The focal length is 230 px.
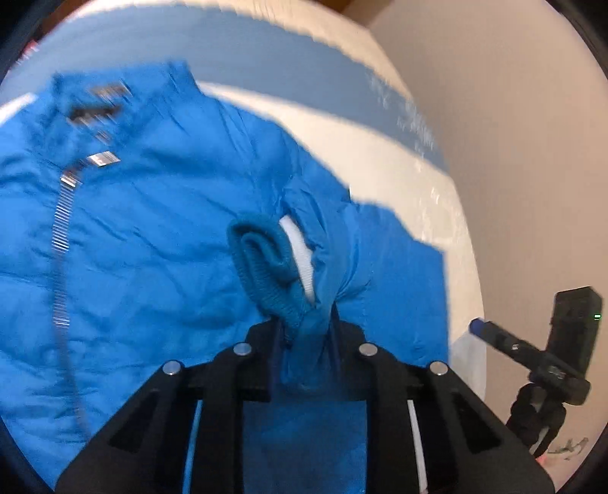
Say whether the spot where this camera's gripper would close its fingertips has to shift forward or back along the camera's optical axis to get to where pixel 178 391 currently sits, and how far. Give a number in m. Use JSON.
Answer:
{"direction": "back", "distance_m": 0.072}

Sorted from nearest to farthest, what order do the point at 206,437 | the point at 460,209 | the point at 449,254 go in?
the point at 206,437 < the point at 449,254 < the point at 460,209

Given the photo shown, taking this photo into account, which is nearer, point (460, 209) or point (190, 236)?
point (190, 236)

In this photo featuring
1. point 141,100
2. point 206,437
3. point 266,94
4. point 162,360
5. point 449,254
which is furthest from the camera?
point 449,254

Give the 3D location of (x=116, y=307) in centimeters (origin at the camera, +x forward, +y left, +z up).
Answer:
(10.3, 11.2, -3.5)

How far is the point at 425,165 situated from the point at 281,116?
0.32 metres

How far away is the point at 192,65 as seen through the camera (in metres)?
0.18

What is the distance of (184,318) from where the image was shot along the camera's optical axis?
12.5 cm

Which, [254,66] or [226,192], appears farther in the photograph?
[254,66]

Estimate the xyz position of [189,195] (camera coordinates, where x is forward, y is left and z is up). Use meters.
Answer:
(0.145, 0.080, 0.037)

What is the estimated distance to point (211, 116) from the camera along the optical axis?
6.29 inches

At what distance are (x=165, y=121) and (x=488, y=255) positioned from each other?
64.2 cm

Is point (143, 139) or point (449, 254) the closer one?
point (143, 139)

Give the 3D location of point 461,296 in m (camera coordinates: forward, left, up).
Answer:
(0.343, -0.280, -0.084)

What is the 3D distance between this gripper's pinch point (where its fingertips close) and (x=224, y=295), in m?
0.05

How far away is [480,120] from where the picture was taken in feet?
1.41

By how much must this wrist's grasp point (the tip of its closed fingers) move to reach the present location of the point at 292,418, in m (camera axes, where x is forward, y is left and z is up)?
(0.003, 0.008, -0.085)

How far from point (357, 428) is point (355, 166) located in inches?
10.95

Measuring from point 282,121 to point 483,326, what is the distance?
0.31 m

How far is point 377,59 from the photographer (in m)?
0.53

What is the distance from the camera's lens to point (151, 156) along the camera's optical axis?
5.25 inches

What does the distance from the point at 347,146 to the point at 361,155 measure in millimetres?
23

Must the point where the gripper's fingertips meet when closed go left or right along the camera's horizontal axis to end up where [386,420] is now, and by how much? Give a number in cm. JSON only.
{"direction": "right", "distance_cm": 2.3}

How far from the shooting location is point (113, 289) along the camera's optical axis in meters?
0.10

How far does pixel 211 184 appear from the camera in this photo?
155 mm

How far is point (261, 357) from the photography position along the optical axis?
80mm

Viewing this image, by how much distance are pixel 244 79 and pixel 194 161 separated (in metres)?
0.15
